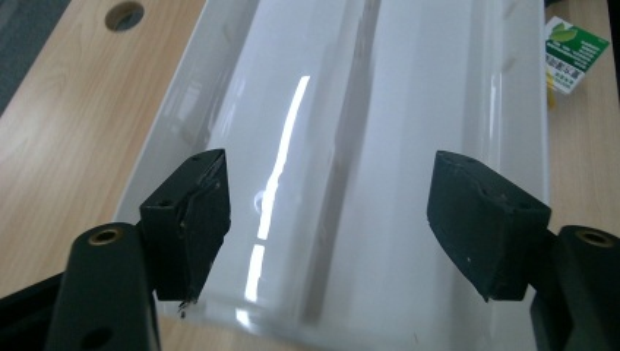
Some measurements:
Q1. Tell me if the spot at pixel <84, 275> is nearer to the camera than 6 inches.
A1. yes

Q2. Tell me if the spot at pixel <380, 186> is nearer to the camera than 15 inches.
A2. yes

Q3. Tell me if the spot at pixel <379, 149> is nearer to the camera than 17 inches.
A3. yes

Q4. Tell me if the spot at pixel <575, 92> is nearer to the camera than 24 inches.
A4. yes

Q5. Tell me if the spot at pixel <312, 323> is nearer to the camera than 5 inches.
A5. no

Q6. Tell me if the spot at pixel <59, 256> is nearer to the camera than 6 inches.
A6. no

